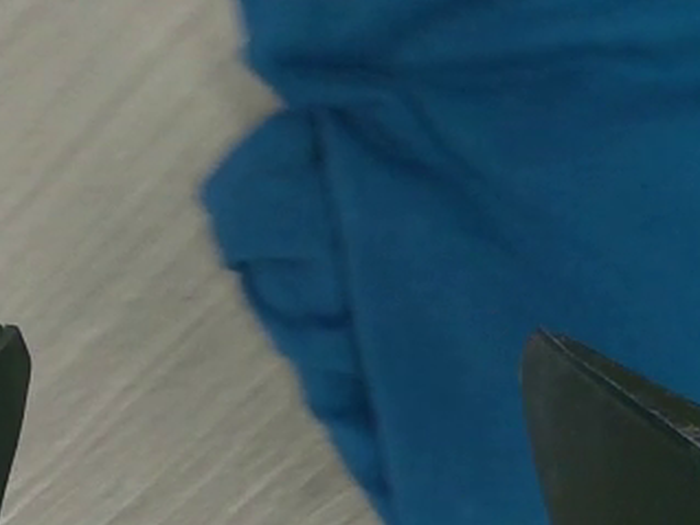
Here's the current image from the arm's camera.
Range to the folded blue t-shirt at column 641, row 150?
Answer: 21.4 cm
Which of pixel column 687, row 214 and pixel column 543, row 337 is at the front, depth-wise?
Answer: pixel column 543, row 337
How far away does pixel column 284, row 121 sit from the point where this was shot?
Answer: 23.9 cm
